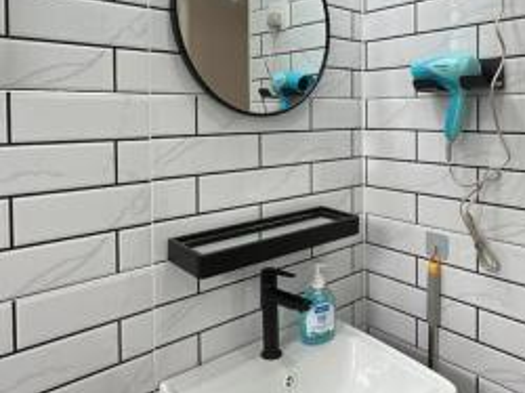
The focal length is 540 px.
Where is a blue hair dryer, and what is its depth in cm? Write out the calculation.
Position in the image: (448, 83)
Edge pixels: (439, 55), (458, 135)
Size in pixels = sqrt((458 - 439)^2 + (135 - 55)^2) = 82 px
Actual size: about 18.3 cm
Depth = focal length * actual size / size in pixels = 540 * 18.3 / 82 = 120.5 cm
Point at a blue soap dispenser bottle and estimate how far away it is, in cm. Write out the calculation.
Position in the image: (318, 312)
Edge pixels: (316, 343), (320, 265)
Size in pixels = sqrt((320 - 316)^2 + (343 - 265)^2) = 78 px
Actual size: about 18.8 cm
Depth = focal length * actual size / size in pixels = 540 * 18.8 / 78 = 130.2 cm
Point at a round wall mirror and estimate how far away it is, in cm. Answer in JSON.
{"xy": [250, 17], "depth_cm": 126.3}
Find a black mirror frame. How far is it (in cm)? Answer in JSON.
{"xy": [181, 40], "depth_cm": 112.2}
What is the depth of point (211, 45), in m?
1.18
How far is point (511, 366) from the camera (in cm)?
122.3
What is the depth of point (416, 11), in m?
1.38
